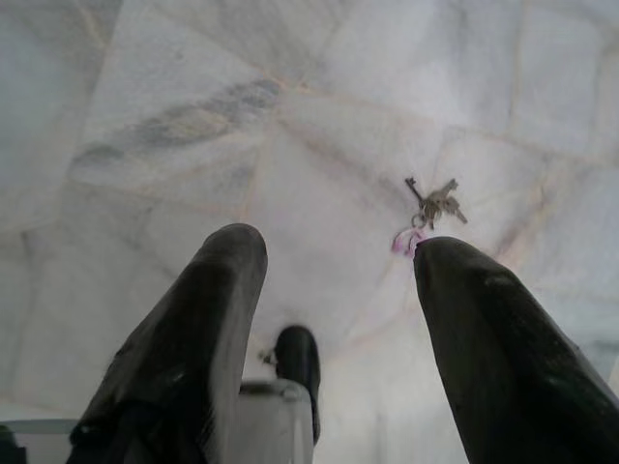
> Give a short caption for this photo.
Bunch of keys on a marble floor
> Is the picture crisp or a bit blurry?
A bit blurry
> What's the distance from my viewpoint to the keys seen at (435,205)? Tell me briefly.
The keys seen at (435,205) has a depth from the camera of 69.7 cm.
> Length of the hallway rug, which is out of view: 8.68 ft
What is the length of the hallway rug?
The hallway rug is 8.68 ft long.
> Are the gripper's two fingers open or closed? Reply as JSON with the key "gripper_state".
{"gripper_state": "open"}
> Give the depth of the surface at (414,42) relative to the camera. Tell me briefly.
In camera coordinates, the surface at (414,42) has a depth of 73.9 cm.
